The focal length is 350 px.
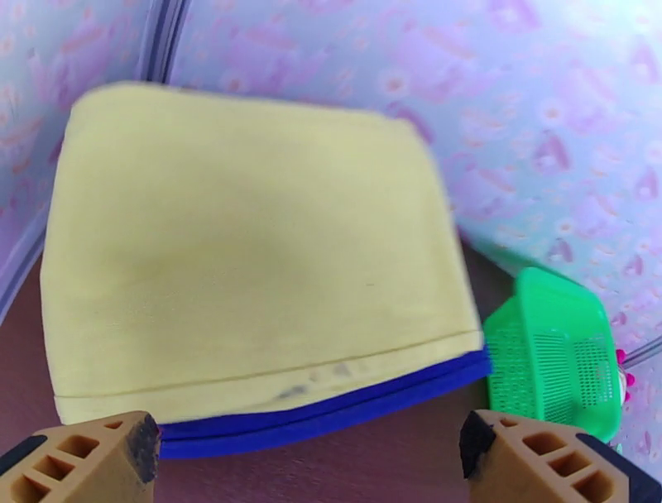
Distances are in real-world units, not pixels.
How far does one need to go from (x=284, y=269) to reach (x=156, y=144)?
127mm

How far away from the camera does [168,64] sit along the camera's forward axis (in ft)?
1.158

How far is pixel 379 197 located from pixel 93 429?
0.250m

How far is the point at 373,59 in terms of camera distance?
12.43 inches

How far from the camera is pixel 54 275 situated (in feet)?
0.555

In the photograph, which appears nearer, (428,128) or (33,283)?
(33,283)

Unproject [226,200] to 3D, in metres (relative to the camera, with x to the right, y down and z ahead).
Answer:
(-0.061, -0.041, 0.230)

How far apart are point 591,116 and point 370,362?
1.204ft

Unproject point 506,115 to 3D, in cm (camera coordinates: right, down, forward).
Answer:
(21.2, -16.2, 31.7)

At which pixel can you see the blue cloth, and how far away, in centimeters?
[332, 414], 23.7 centimeters

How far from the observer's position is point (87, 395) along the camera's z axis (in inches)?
6.21

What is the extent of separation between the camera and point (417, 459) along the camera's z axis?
294mm

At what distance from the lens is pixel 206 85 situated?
38.7cm

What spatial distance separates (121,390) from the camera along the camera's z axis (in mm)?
170

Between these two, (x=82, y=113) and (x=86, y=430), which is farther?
(x=82, y=113)

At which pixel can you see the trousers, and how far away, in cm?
(248, 256), 22.6 cm

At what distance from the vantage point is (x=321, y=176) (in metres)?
0.261

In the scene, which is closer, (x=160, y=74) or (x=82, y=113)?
(x=82, y=113)

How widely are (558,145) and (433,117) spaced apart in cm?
16.3
